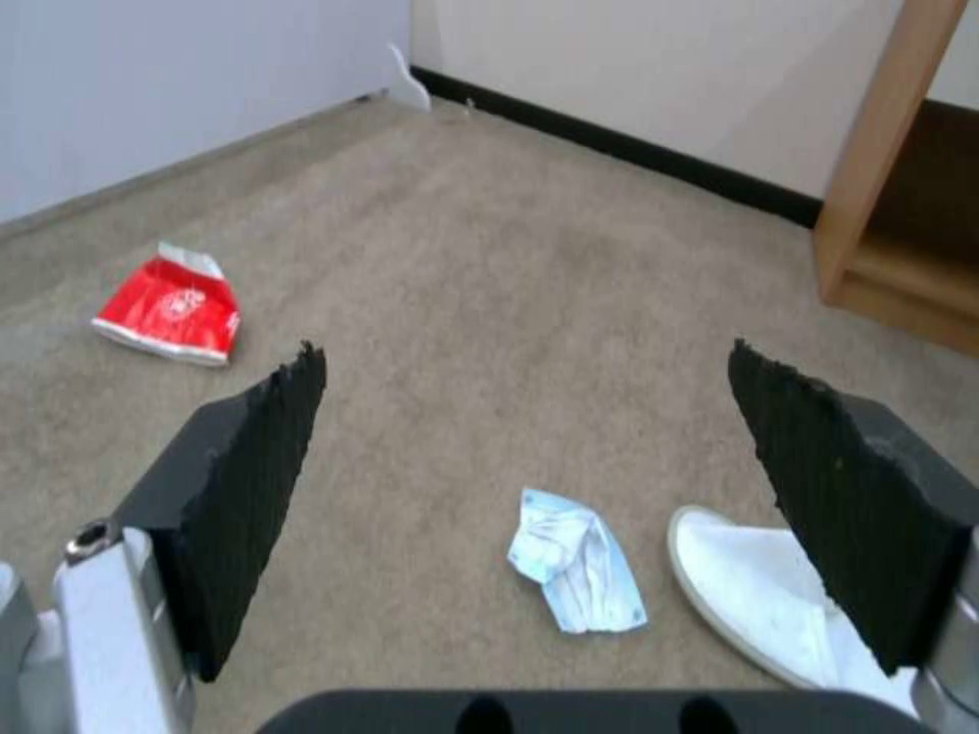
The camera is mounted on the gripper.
<question>Give an estimate of the overall length of the red-white packet at 174,309. In cm, please. Roughly is fine.</question>
<answer>About 15 cm.</answer>
